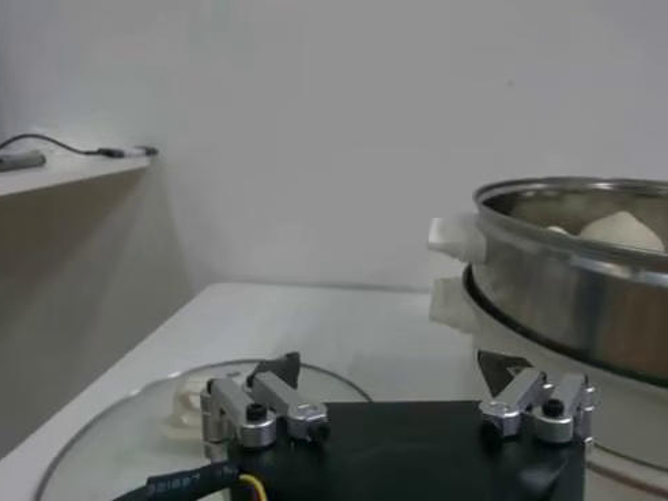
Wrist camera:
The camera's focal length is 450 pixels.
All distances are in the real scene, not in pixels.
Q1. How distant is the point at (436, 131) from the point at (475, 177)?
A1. 3.6 inches

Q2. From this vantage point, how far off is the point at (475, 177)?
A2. 25.8 inches

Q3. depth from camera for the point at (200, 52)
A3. 26.6 inches

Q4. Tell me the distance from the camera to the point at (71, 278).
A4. 32.9 inches

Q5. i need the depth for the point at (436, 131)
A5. 25.5 inches

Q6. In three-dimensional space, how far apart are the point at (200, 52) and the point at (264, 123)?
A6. 5.3 inches

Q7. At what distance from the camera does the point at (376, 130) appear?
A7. 26.1 inches

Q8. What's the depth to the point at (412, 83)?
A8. 24.9 inches

